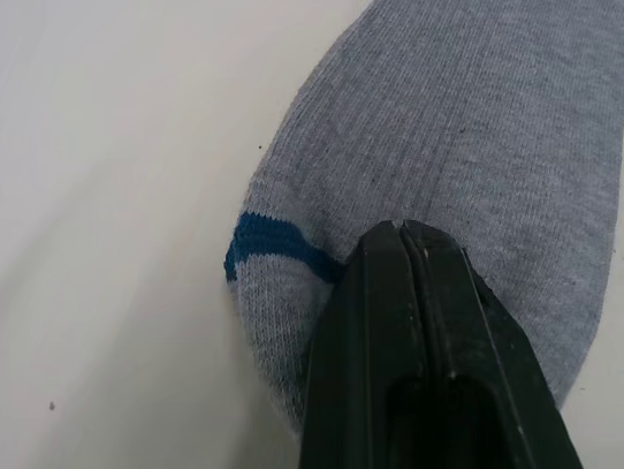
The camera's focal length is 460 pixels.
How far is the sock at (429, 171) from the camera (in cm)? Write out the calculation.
Actual span ≈ 7.8 cm
Edge pixels: (275, 139), (616, 210)
Span in pixels = √((616 - 275)² + (210 - 139)²) = 348 px
Depth = focal length × actual span / span in pixels = 460 × 7.8 / 348 = 10.3 cm
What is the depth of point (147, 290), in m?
0.095
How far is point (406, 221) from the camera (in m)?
0.086
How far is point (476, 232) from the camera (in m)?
0.094
